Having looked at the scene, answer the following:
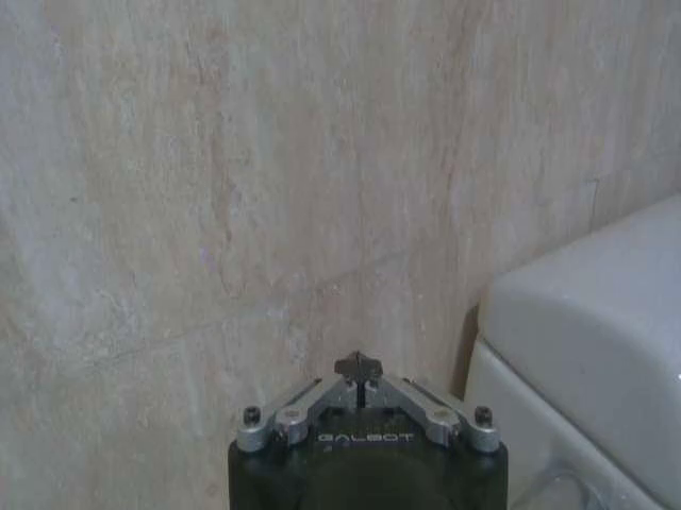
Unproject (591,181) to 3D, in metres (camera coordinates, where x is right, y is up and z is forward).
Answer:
(0.264, 0.066, 0.366)

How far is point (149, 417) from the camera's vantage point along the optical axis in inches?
8.55

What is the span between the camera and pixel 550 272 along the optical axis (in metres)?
0.266

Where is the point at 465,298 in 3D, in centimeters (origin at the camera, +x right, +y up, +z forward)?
(11.1, -2.5, 31.7)

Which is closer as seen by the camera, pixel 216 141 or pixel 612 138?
pixel 216 141

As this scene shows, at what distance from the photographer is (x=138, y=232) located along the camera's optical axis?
195 mm

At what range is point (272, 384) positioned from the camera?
0.815 feet

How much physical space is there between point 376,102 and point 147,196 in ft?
0.495

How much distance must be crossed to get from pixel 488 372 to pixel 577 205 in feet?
0.625

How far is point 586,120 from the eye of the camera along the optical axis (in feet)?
1.118

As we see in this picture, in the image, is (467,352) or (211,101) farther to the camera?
(467,352)

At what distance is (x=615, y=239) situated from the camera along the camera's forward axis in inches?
11.62

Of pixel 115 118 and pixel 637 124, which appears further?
pixel 637 124

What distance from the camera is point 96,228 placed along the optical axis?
18.7 cm

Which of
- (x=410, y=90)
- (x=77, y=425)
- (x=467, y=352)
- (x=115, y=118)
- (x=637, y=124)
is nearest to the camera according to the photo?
(x=115, y=118)

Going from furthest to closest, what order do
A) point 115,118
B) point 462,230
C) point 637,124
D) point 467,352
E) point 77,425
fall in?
point 637,124, point 467,352, point 462,230, point 77,425, point 115,118

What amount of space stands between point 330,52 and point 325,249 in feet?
0.319

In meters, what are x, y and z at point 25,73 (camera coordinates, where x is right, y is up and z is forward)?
(-0.154, 0.068, 0.164)

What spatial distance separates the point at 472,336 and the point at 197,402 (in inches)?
9.73

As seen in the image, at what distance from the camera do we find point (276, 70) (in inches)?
8.17

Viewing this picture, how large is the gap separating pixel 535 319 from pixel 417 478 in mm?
181

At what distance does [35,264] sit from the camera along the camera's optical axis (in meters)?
0.179

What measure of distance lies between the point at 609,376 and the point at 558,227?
188 mm
